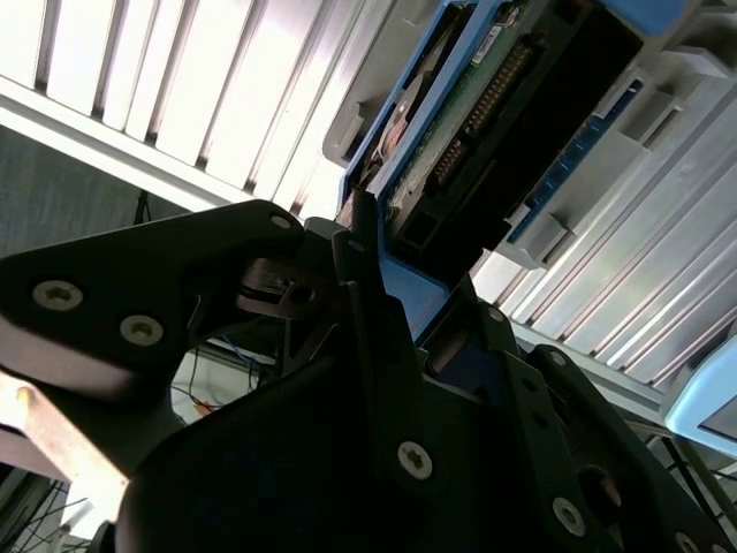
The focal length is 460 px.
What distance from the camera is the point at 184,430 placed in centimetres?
6.4

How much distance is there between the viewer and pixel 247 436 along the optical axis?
6.6 cm

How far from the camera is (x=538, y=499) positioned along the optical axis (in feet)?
0.232

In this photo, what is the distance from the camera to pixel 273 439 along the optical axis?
2.67 inches

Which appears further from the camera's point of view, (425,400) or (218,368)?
(218,368)

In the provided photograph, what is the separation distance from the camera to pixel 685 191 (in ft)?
1.171

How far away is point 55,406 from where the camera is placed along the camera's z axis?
64 millimetres

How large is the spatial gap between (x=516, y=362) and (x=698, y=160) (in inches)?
13.49

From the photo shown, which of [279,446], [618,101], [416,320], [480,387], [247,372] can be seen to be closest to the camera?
[279,446]

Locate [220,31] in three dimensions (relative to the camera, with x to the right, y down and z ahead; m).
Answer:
(-0.099, -0.162, 0.304)

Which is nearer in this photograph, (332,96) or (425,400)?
(425,400)

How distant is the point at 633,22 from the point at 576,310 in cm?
34.6

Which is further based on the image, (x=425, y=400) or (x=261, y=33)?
(x=261, y=33)

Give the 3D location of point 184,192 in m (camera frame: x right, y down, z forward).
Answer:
(-0.145, -0.064, 0.363)

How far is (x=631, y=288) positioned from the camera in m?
0.403

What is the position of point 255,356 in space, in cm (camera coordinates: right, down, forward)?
(-29.3, 21.8, 119.2)

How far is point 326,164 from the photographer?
35.0 cm

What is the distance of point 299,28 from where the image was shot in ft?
0.994

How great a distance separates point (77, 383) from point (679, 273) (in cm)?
45.6

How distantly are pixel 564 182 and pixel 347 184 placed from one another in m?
0.201

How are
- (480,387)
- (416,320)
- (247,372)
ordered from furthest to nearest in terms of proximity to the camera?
(247,372), (416,320), (480,387)

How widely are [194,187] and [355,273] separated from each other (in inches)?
11.77

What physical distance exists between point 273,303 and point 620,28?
10.6 centimetres
